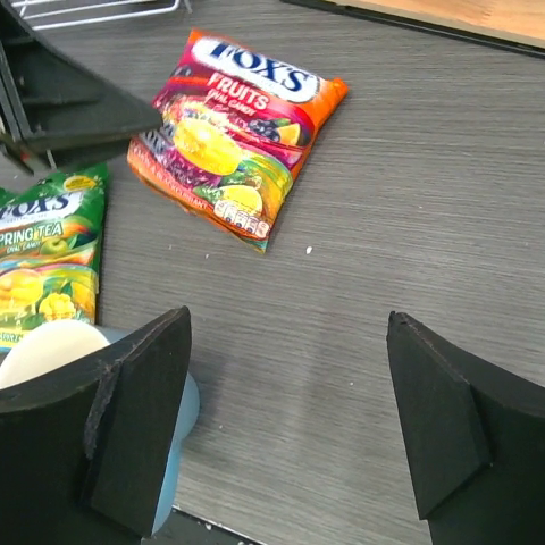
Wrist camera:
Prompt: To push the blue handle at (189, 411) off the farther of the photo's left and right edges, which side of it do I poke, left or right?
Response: left

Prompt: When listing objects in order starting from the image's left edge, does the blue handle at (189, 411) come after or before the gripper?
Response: before

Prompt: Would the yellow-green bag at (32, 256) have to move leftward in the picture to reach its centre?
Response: no

